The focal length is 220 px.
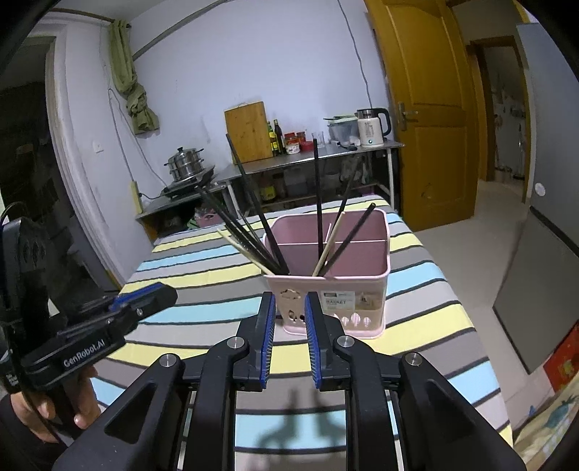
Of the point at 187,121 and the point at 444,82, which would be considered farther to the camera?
the point at 187,121

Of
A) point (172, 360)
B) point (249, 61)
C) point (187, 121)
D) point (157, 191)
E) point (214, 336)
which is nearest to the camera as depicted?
point (172, 360)

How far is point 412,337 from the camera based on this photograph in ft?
0.784

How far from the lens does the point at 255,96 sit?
1388 millimetres

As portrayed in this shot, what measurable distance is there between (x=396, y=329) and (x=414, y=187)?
144.6 cm

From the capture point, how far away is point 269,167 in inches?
48.32

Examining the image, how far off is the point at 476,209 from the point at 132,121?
10.519 ft

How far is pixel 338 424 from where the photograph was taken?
0.577ft

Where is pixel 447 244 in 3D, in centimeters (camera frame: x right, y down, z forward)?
(118.2, 1.3, 134.5)

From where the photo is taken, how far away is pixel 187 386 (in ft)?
0.212

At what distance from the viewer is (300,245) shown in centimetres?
27.3

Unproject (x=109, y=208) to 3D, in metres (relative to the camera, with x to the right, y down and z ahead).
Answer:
(-1.139, -0.218, 1.077)

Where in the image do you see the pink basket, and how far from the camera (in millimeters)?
(362, 286), 220 millimeters

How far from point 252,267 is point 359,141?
1167mm

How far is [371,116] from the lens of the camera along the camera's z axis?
1.080 m

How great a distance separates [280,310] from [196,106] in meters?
1.743

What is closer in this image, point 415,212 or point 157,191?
point 415,212

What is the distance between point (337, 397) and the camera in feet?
0.669
